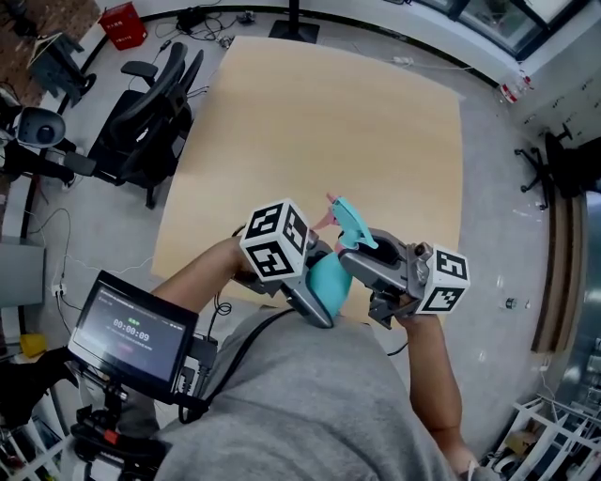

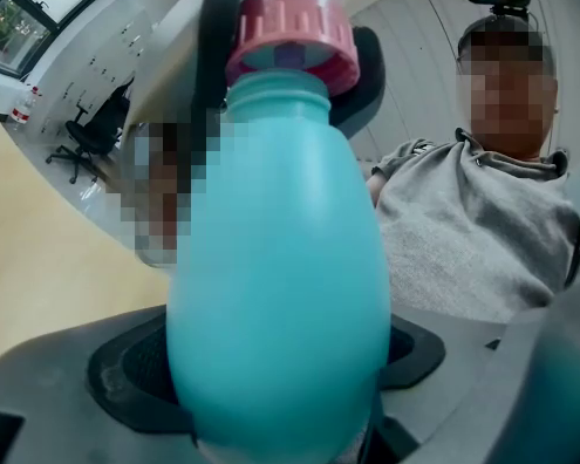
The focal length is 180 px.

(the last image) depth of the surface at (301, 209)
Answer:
~2.3 inches
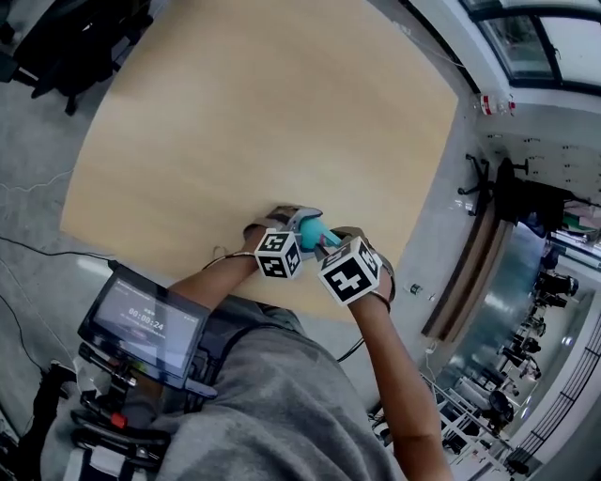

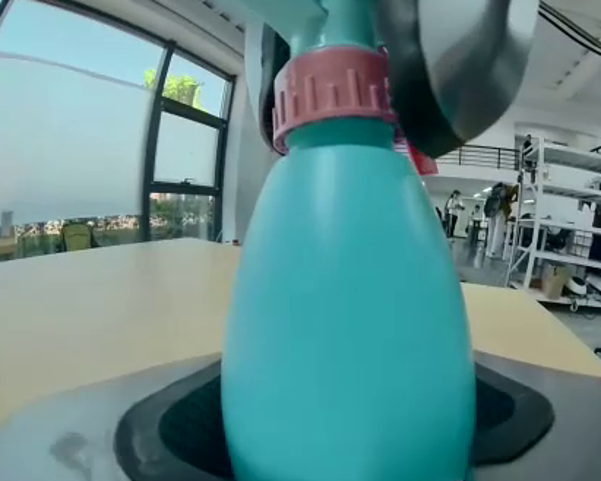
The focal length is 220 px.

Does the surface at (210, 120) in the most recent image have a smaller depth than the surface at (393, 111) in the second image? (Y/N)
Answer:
N
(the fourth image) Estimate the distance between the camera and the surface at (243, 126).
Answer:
~98.4 inches
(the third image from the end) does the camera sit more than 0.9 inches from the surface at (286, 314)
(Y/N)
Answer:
Y
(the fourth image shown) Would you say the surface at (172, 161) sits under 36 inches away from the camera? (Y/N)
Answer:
N
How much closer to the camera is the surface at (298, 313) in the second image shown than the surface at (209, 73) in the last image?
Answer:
87.9 inches
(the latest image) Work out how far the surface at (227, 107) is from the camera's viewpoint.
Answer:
~101.1 inches
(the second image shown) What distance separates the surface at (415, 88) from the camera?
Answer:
~45.0 inches
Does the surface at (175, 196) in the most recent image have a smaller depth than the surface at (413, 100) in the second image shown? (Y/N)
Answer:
N
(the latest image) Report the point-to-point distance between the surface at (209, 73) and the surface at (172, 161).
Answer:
~46.5 inches
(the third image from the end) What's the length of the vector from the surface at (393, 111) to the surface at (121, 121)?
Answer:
~137.3 inches
